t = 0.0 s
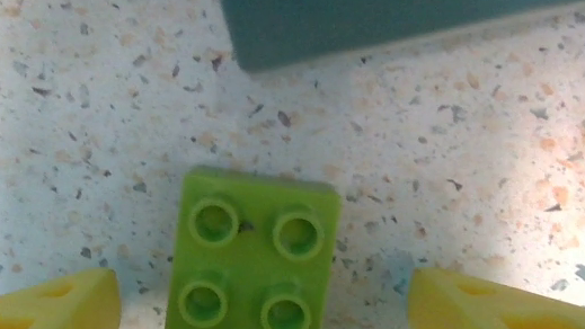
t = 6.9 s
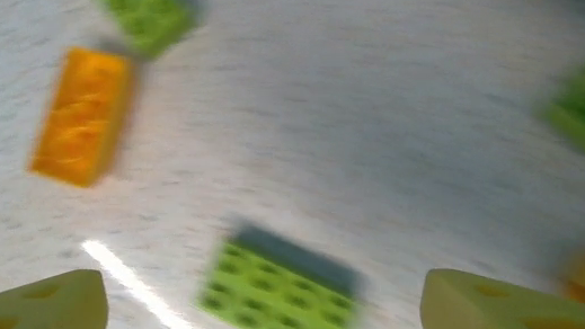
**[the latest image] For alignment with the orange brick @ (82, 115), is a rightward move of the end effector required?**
Nope

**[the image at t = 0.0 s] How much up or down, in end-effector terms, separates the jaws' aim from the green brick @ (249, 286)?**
Jog 0.6 cm up.

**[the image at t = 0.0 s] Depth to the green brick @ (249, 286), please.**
Depth: 8.7 cm.

